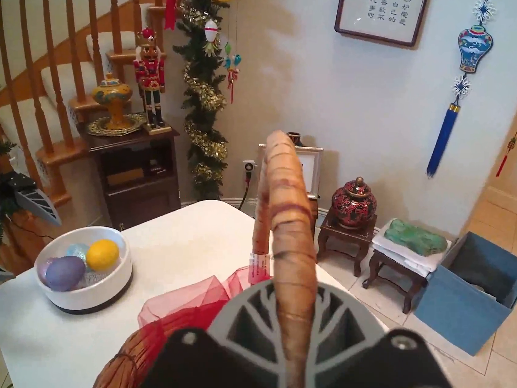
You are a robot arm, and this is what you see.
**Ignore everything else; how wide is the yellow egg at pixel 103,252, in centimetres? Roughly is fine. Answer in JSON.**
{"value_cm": 4}

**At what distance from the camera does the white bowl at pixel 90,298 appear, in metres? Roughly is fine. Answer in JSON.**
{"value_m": 0.36}

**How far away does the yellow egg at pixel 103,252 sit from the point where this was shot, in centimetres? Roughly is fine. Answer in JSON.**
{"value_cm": 39}

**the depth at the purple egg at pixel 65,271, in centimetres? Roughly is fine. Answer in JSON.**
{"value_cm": 33}

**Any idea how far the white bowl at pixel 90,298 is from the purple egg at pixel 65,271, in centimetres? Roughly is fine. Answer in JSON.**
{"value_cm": 5}

